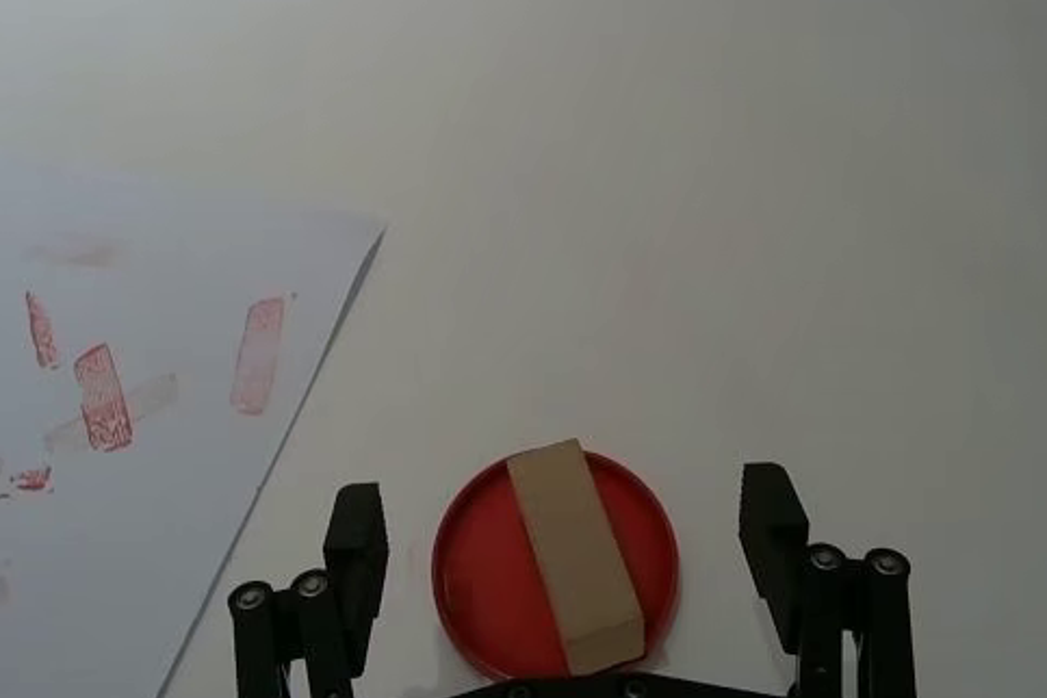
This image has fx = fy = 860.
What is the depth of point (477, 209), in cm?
30.8
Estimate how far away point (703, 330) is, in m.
0.273
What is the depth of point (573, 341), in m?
0.273
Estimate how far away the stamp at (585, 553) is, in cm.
18.0
